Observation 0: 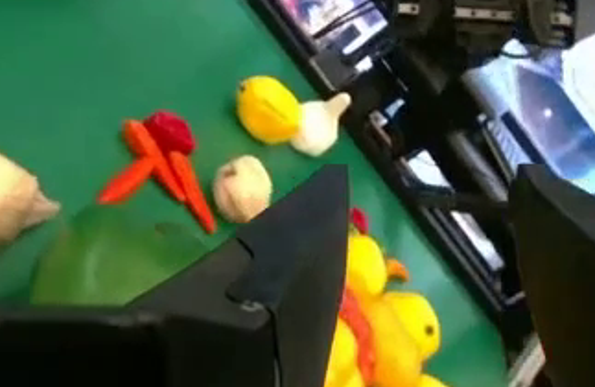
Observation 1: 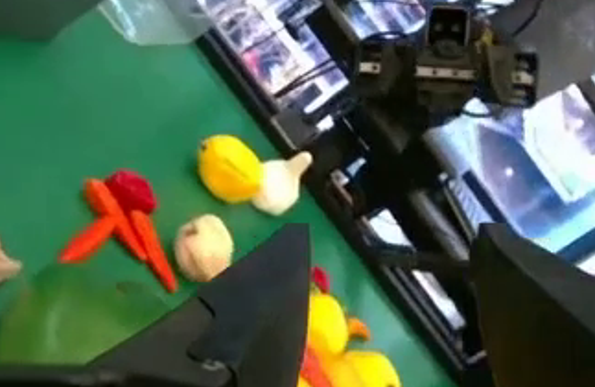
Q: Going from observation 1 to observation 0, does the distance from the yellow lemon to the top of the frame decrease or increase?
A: Decrease.
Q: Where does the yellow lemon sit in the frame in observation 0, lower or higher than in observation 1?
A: Higher.
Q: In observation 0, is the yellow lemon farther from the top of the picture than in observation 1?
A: No.
